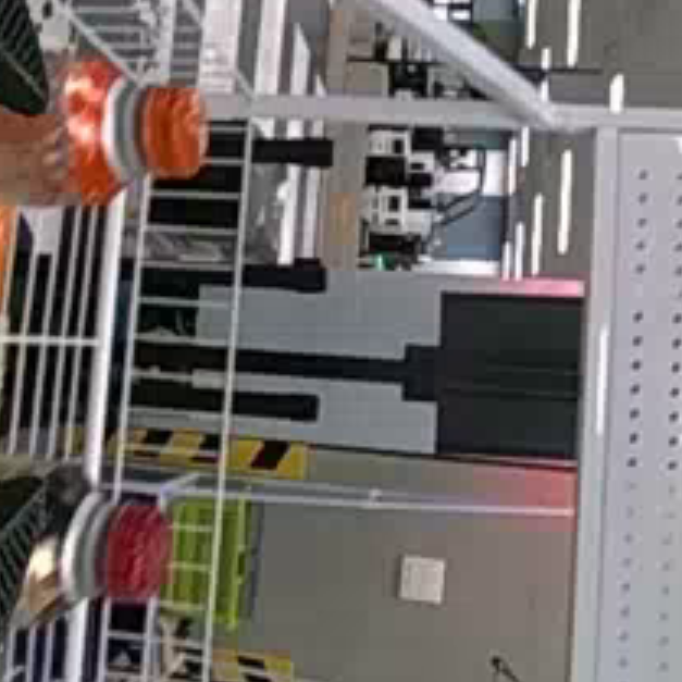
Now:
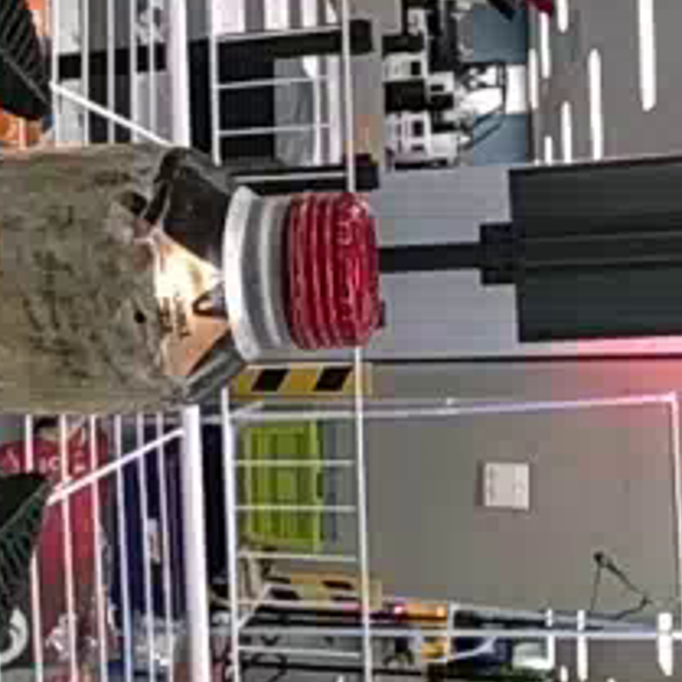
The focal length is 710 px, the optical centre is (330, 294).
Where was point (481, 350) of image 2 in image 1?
[407, 450]
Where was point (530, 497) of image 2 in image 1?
[444, 592]
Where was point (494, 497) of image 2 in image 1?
[409, 589]
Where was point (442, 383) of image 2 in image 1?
[372, 473]
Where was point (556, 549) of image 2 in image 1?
[462, 647]
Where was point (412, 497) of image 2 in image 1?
[332, 581]
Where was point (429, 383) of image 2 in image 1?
[359, 472]
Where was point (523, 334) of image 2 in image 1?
[440, 447]
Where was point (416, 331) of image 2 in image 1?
[352, 421]
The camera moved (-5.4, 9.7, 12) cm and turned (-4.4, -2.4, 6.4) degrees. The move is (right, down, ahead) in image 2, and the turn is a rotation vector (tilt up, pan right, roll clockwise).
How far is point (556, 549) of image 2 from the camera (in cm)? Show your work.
In image 1: (462, 647)
Lens distortion: small
With the camera's turn undone = (462, 647) rotated by (4.4, 2.4, -6.4) degrees = (523, 567)
Disparity in x = 523 - 556 = -33 px
Pixels from centre = 523 - 330 = 193 px
Depth = (focal length * move right - pixels from centre * move ahead) / disparity = (710 * (-5.4) - 193 * 12) / (-33) = (-3834 - 2316) / (-33) = -6150 / (-33) = 186.4 cm
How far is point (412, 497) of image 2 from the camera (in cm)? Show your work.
In image 1: (332, 581)
Lens distortion: small
With the camera's turn undone = (332, 581) rotated by (4.4, 2.4, -6.4) degrees = (389, 516)
Disparity in x = 389 - 412 = -23 px
Pixels from centre = 389 - 330 = 59 px
Depth = (focal length * move right - pixels from centre * move ahead) / disparity = (710 * (-5.4) - 59 * 12) / (-23) = (-3834 - 708) / (-23) = -4542 / (-23) = 197.5 cm
